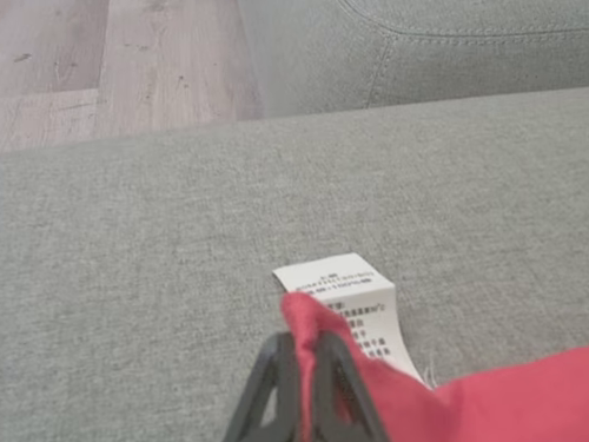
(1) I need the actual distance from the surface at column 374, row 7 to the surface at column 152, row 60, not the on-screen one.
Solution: It's about 76.2cm.
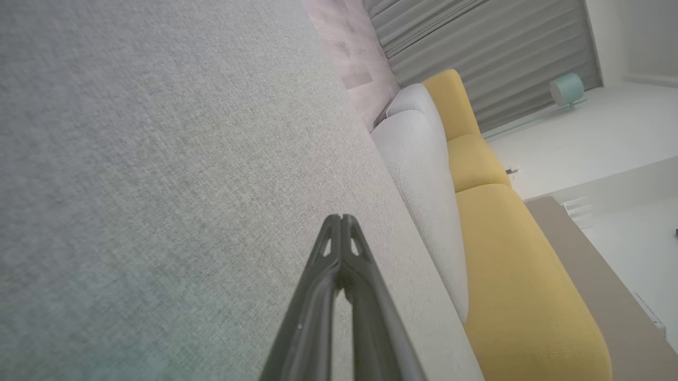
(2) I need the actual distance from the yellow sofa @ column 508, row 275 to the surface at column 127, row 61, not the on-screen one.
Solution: It's about 113.0cm.
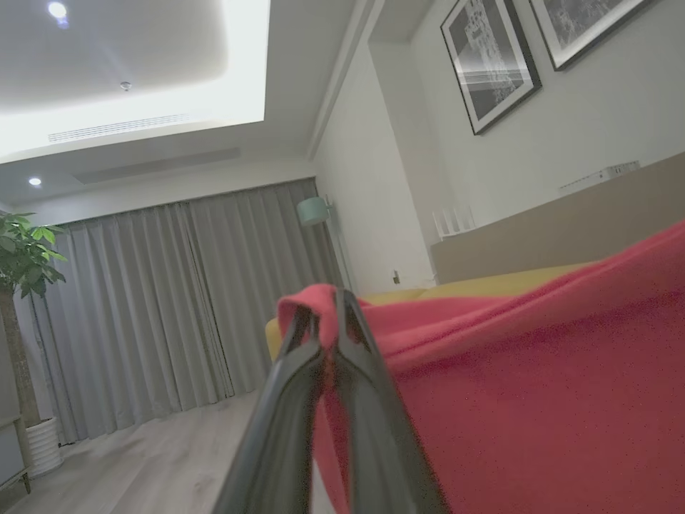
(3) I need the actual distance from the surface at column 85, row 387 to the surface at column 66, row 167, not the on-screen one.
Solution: It's about 198.5cm.
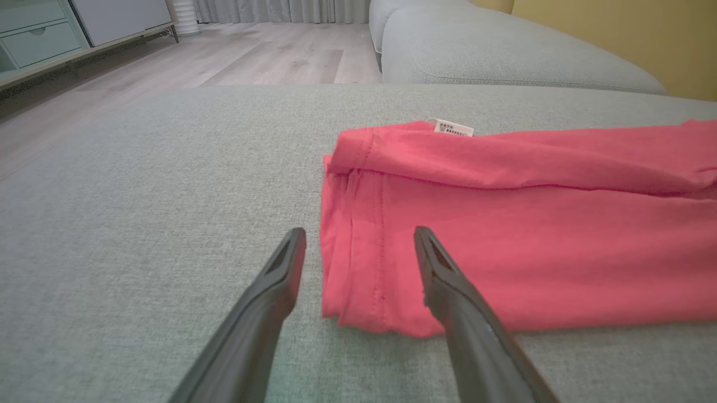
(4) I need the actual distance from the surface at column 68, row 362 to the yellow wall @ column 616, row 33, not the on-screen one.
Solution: It's about 116.4cm.
